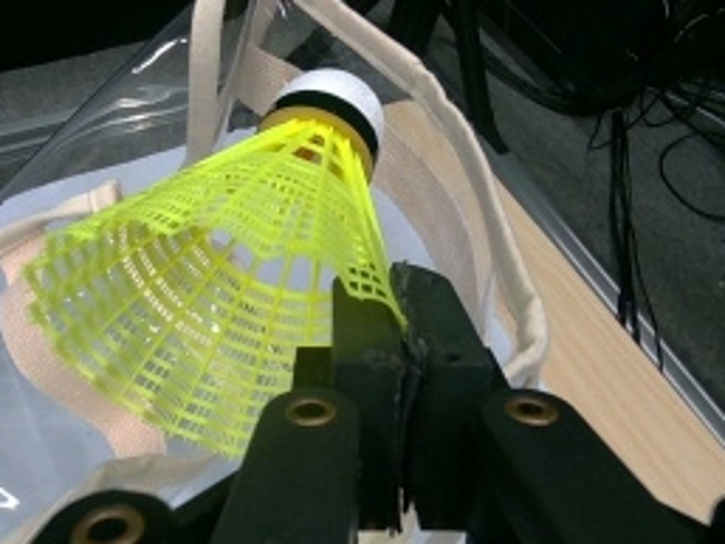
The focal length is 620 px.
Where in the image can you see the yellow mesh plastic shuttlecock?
(210, 280)

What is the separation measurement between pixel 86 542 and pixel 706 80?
1.983m

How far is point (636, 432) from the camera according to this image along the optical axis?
1.297 feet

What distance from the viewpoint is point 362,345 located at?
3.26 inches

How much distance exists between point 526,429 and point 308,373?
0.032 m

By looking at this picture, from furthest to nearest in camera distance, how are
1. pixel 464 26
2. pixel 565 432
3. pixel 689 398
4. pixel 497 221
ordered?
pixel 464 26, pixel 689 398, pixel 497 221, pixel 565 432

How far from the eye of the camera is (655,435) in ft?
1.306

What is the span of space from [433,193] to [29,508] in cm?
23.6

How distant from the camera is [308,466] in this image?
6.1 centimetres

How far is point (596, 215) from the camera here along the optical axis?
137.3 cm

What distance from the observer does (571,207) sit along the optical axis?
4.496 feet

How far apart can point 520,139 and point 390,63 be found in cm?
130.6

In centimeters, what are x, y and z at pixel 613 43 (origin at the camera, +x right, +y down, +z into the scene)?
(57.3, -52.3, 142.9)

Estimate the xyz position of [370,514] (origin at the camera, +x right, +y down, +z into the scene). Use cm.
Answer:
(0.1, 3.2, 8.0)

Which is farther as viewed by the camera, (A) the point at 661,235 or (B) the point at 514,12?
(B) the point at 514,12

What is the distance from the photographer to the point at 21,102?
4.061ft

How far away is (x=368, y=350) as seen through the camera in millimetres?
82

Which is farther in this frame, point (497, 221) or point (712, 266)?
point (712, 266)
